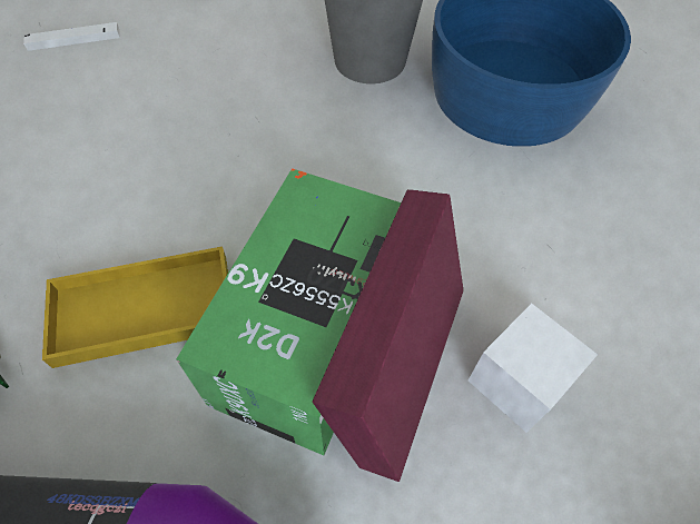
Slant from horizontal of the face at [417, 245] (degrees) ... 16°
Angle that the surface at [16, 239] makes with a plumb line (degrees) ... 90°
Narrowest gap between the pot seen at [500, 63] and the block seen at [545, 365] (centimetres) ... 13 cm
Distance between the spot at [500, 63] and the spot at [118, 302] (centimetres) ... 30 cm
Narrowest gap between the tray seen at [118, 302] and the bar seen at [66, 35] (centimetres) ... 22 cm
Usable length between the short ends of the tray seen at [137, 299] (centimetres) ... 9 cm
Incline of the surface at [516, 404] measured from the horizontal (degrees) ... 90°
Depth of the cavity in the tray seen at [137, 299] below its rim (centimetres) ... 1 cm
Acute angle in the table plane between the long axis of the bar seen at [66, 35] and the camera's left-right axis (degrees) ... 14°
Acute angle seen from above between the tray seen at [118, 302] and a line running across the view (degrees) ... 14°
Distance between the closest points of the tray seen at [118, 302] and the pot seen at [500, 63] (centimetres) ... 17 cm
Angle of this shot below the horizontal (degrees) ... 58°
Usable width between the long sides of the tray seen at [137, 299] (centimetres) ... 4 cm
